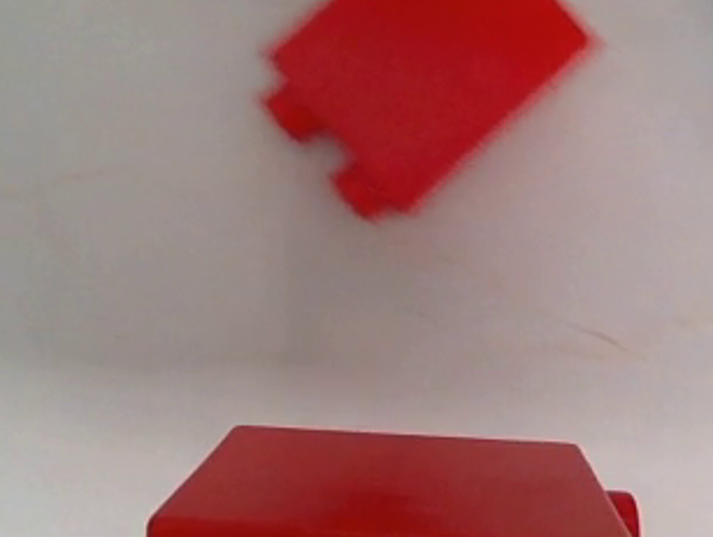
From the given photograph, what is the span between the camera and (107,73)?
147 millimetres

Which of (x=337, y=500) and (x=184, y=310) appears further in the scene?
(x=184, y=310)

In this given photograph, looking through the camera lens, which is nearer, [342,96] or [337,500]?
[337,500]

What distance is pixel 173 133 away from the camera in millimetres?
147

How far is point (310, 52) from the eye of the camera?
132 millimetres

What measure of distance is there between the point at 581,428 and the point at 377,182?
0.053 m

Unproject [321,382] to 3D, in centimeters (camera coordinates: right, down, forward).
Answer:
(-0.5, 1.8, 14.7)

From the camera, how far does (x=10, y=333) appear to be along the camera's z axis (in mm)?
147

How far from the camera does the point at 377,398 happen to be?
0.483ft

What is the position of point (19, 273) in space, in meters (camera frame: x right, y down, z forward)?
(-0.053, 0.001, 0.147)

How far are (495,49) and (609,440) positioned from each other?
65 millimetres

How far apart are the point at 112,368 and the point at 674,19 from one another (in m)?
0.107

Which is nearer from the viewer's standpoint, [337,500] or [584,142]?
[337,500]

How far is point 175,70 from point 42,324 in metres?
0.046

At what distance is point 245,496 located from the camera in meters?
0.074

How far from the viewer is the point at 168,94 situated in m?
0.147

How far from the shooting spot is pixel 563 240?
14.7 centimetres

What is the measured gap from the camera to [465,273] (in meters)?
0.147

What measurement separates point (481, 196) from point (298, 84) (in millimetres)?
36

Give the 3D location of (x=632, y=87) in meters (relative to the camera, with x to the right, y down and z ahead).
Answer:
(0.045, -0.030, 0.147)
